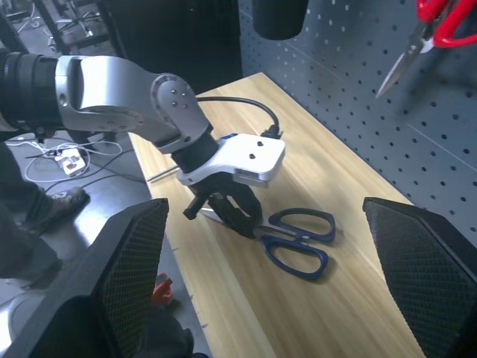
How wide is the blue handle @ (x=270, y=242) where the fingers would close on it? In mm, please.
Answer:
Approximately 38 mm.
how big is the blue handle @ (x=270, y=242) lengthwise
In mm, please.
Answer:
Approximately 75 mm.
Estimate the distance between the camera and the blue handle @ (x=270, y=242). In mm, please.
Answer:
Approximately 346 mm.
